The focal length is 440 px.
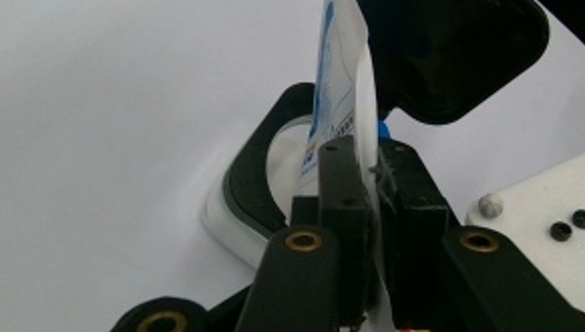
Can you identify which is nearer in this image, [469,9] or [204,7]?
[469,9]

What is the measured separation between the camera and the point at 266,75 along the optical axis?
0.29 m

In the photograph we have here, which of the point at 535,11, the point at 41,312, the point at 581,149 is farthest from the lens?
the point at 581,149

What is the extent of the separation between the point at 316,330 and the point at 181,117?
0.23 metres

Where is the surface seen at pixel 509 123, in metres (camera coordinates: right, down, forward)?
(0.188, -0.036, 0.365)

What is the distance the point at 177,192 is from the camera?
0.827 feet

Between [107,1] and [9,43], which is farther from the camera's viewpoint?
[107,1]

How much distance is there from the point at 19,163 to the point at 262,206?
13.7 centimetres

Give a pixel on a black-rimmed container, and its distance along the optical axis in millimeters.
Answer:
(248,176), 183 millimeters

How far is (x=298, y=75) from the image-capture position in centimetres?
30.4

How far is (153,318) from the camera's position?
0.06 m

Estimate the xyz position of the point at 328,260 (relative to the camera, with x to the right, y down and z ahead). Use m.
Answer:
(0.006, 0.015, 0.070)

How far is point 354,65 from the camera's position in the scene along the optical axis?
0.383 feet

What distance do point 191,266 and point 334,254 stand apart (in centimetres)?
18.7

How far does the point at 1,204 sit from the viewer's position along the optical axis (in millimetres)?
221

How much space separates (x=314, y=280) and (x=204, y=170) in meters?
0.20

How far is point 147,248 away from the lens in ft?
0.78

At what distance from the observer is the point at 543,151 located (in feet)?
1.22
